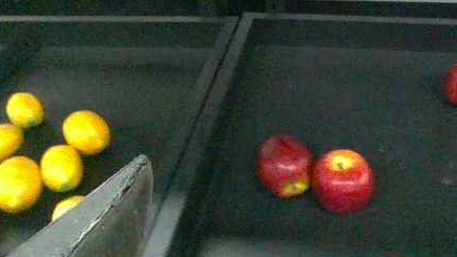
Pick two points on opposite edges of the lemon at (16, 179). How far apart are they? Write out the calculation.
Physical span ≈ 8.1 cm
Edge pixels: (16, 156), (16, 212)
Span in the image = 212 - 156 = 56 px
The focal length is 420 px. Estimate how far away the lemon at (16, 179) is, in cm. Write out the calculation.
Depth = focal length * physical span / span in the image = 420 * 8.1 / 56 = 60.8 cm
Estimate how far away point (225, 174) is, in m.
0.645
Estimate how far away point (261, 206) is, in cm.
59.7
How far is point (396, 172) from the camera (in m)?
0.643
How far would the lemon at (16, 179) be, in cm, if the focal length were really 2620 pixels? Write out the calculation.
Depth = focal length * physical span / span in the image = 2620 * 8.1 / 56 = 379.0 cm
